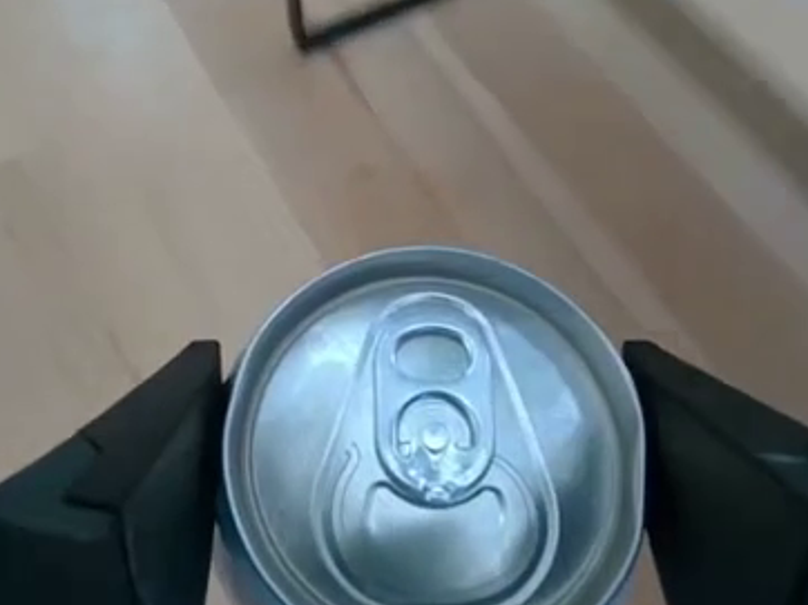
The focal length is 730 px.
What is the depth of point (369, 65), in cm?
30.1
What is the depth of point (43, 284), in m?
0.25
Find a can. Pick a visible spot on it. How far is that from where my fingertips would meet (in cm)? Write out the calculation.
Where the fingertips would meet: at (424, 393), depth ≈ 10.9 cm
Can: at (434, 501), depth ≈ 8.6 cm
Ahead = object depth − fingertip depth = 8.6 − 10.9 = -2.3 cm
Right of the fingertips ≈ -0.1 cm
Down from the fingertips ≈ 0.9 cm
Straight-line distance = √(ahead² + right² + down²) = √((-2.3)² + (-0.1)² + 0.9²) = 2.5 cm
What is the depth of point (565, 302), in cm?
9.7
